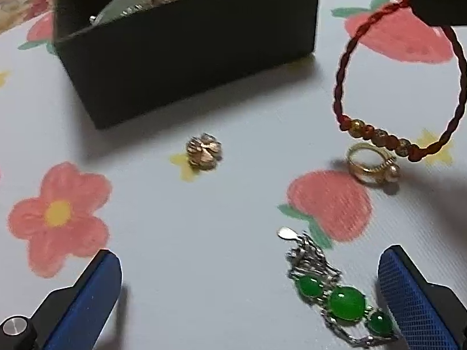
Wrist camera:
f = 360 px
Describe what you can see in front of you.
Several pieces of jewelry are spread over a pale surface printed with flowers and fruit. A dark open box sits at the top, and a braided loop with beads is held up on the right. The tips of my gripper show at the bottom corners.
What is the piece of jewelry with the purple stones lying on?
Its stones are green; it's on a patterned cloth.
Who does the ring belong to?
I can't tell that from the photo.
Find the true width of the small gold flower charm seen at (x=204, y=152). Report lengths in cm. Just the number.
1.6
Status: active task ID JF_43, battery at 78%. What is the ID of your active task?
My active task ID is JF_43.
